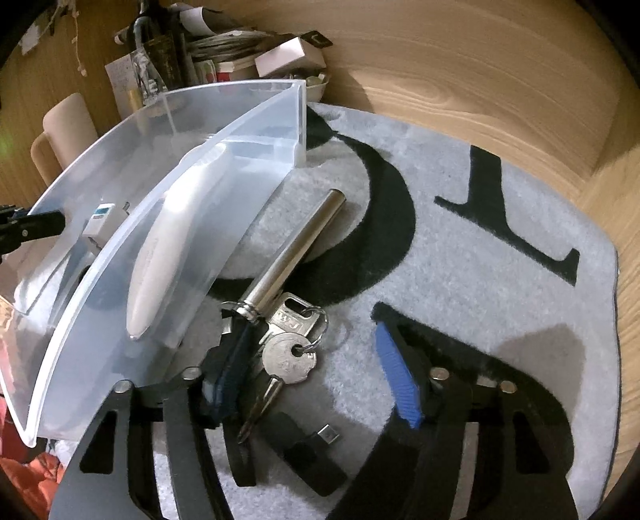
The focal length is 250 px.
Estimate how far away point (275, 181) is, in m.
0.178
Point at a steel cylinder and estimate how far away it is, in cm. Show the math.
Location: (296, 256)
Endpoints: (281, 246), (301, 260)
Span in pixels = sqrt((301 - 281)**2 + (260 - 246)**2) = 24 px
True span ~ 1.4 cm
Distance from the camera = focal length * true span / span in pixels = 250 * 1.4 / 24 = 14.6 cm
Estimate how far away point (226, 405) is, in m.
0.067
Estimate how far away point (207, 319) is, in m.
0.124
